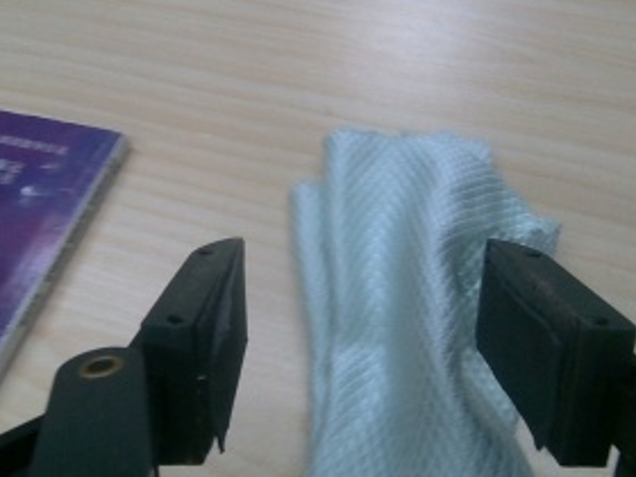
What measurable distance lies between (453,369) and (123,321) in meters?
0.106

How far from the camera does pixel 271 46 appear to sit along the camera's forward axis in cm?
22.5

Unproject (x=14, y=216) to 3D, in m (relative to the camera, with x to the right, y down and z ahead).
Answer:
(-0.110, -0.008, 0.177)

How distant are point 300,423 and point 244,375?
2.3cm

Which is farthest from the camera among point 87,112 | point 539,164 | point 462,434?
point 87,112

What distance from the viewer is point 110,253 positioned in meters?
0.176

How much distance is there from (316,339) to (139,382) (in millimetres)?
97

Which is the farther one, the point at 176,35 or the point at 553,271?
the point at 176,35

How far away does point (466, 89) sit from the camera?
206 millimetres

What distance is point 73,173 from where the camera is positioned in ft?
0.609

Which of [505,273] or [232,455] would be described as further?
[232,455]

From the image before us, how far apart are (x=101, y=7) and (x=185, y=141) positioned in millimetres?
105

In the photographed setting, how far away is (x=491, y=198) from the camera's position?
170 millimetres

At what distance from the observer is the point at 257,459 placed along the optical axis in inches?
5.54

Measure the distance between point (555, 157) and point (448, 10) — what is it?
93mm

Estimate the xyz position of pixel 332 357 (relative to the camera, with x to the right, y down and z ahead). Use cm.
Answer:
(0.5, 3.7, 15.3)

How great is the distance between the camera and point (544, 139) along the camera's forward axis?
191mm

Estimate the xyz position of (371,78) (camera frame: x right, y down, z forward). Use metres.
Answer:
(0.023, -0.069, 0.212)

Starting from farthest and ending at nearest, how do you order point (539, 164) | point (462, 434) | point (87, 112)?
point (87, 112)
point (539, 164)
point (462, 434)

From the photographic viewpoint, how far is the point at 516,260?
0.086 m

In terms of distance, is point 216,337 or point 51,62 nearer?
point 216,337

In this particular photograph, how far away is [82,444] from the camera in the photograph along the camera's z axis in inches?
2.09

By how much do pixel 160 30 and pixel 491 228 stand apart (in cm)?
17.8
